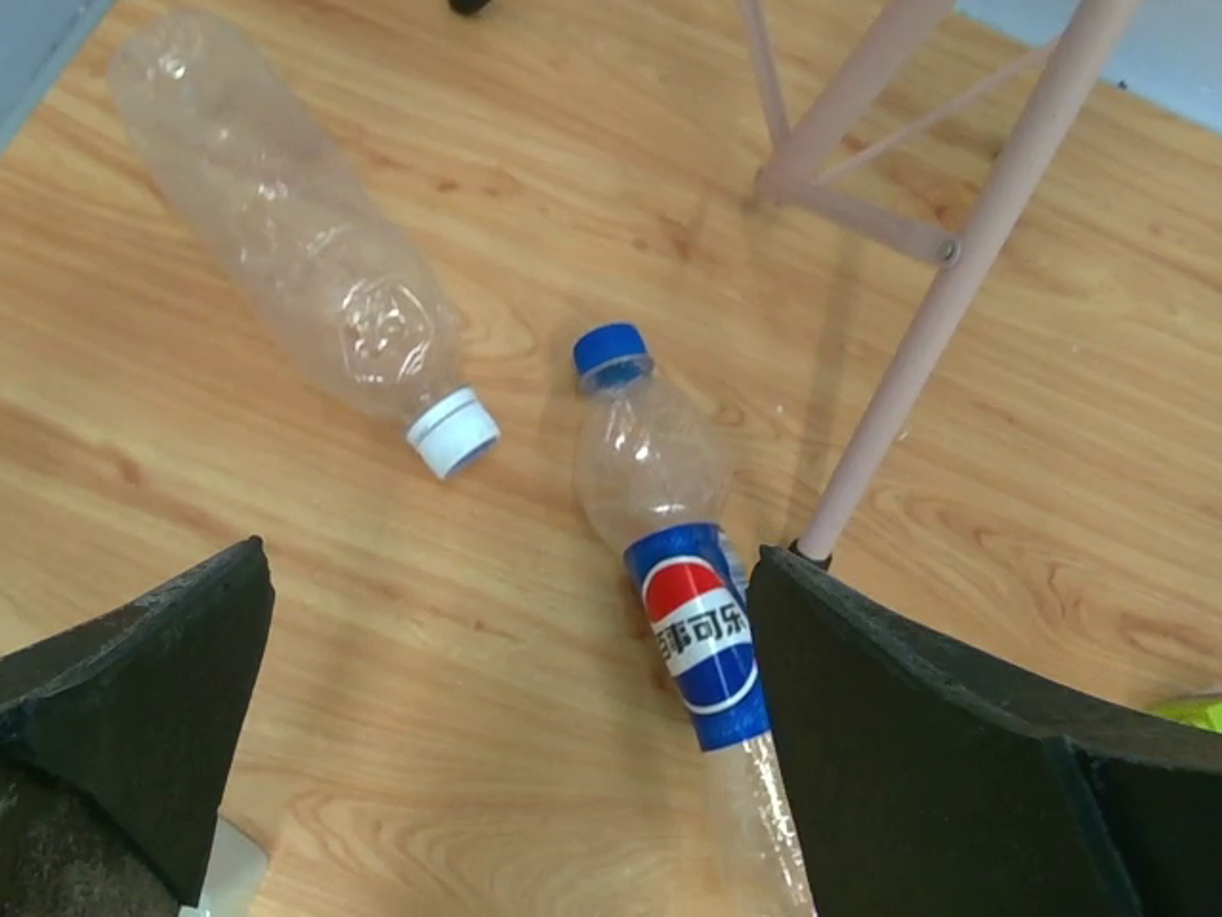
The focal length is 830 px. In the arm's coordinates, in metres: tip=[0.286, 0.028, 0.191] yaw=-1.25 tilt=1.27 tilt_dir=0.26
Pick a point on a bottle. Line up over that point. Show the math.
Bottle: pixel (247, 163)
Going straight down, the gripper lands at: (421, 680)
Gap right in the image ≈ -0.082 m
Gap up in the image ≈ 0.187 m
Image right, in the arm's axes = (cos(yaw), sin(yaw)) = (cos(-1.25), sin(-1.25)) = (0.315, -0.949)
Image up, in the arm's axes = (-sin(yaw), cos(yaw)) = (0.949, 0.315)
Move = gap right · image right + gap up · image up = -0.082 · (0.315, -0.949) + 0.187 · (0.949, 0.315) = (0.152, 0.137) m
Target = tip + move = (0.286, 0.028) + (0.152, 0.137) = (0.438, 0.165) m
Distance to move = √(0.152² + 0.137²) = 0.205 m
Lined up before the move (within 0.02 m)? 0.205 ≥ 0.02, so no
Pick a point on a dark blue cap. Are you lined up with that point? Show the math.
Dark blue cap: pixel (611, 342)
Going straight down, the gripper lands at: (421, 680)
Gap right in the image ≈ 0.067 m
Gap up in the image ≈ 0.131 m
Image right, in the arm's axes = (cos(yaw), sin(yaw)) = (cos(-1.25), sin(-1.25)) = (0.315, -0.949)
Image up, in the arm's axes = (-sin(yaw), cos(yaw)) = (0.949, 0.315)
Move = gap right · image right + gap up · image up = 0.067 · (0.315, -0.949) + 0.131 · (0.949, 0.315) = (0.145, -0.022) m
Target = tip + move = (0.286, 0.028) + (0.145, -0.022) = (0.431, 0.006) m
Distance to move = √(0.145² + (-0.022)²) = 0.147 m
Lined up (within 0.02 m)? 0.147 ≥ 0.02, so no
